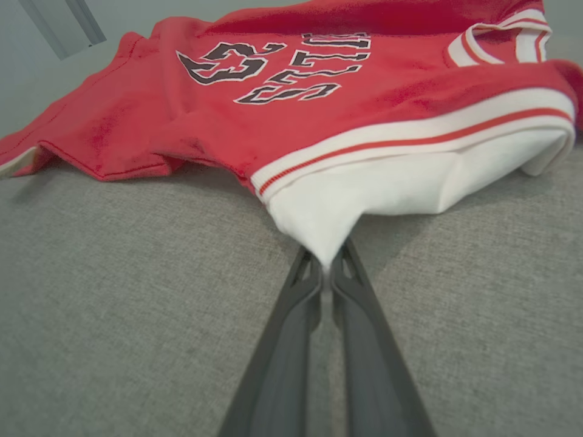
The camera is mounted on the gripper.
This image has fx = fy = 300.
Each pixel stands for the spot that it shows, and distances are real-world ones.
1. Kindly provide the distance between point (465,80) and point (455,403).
Approximately 12.1 centimetres.
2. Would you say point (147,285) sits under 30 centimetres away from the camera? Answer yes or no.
Yes.
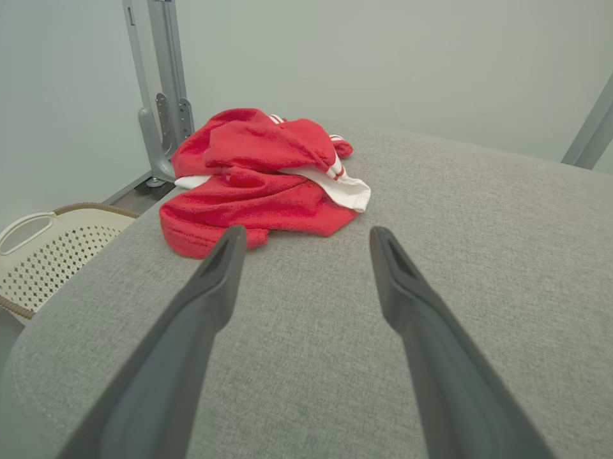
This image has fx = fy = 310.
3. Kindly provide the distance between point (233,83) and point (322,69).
Approximately 24.3 centimetres.
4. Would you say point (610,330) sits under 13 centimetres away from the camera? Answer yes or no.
No.
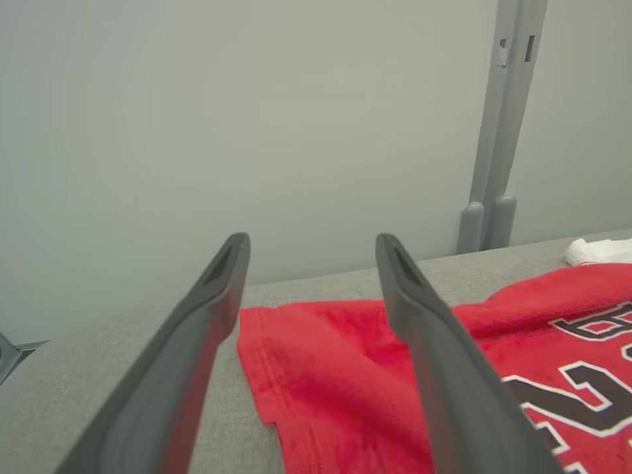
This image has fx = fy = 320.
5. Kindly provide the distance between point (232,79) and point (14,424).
Approximately 41.8 centimetres.
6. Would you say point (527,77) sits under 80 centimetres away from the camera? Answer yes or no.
Yes.
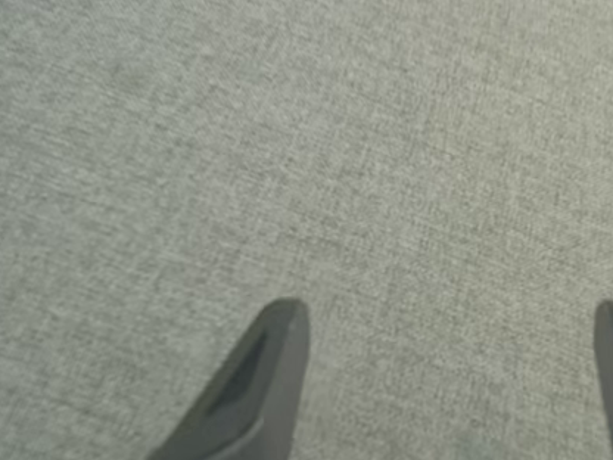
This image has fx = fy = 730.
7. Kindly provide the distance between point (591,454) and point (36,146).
Approximately 12.1 centimetres.
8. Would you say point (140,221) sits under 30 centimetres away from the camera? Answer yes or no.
Yes.
